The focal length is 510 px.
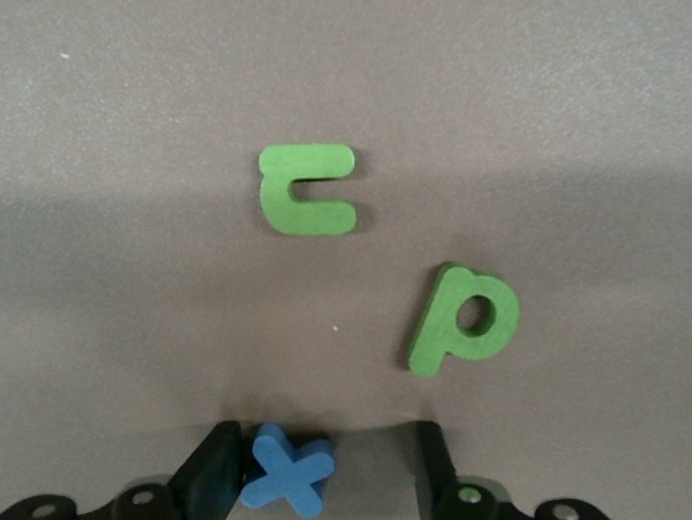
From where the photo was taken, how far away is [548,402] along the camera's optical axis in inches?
5.77

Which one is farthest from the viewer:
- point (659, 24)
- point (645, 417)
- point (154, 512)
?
point (645, 417)

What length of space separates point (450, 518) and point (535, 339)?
0.196 feet

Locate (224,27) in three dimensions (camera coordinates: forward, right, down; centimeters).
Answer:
(12.9, -3.0, -5.8)

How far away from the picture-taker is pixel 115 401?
0.148 meters

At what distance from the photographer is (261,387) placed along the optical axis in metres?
0.147

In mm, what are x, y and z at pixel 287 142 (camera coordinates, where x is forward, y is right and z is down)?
(134, -15, -30)

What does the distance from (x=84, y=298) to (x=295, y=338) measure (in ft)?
0.195

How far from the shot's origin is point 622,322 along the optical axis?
0.465ft

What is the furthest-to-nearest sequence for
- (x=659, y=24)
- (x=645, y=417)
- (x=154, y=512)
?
(x=645, y=417), (x=659, y=24), (x=154, y=512)

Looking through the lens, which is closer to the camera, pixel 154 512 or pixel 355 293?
pixel 154 512

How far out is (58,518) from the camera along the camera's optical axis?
10.4 cm

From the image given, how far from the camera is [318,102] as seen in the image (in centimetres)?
13.2

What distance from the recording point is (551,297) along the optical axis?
0.141m

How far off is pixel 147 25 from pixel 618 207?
13.0cm

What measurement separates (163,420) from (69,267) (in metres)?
0.050

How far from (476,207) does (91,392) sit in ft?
0.396

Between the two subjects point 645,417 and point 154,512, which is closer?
point 154,512

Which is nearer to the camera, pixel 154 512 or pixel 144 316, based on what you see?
pixel 154 512

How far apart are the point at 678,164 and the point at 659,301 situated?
37 mm

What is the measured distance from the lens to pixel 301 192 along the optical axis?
13.6cm

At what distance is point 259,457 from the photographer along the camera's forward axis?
14.3cm

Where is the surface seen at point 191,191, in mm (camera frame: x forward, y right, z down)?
(137, -41, -18)
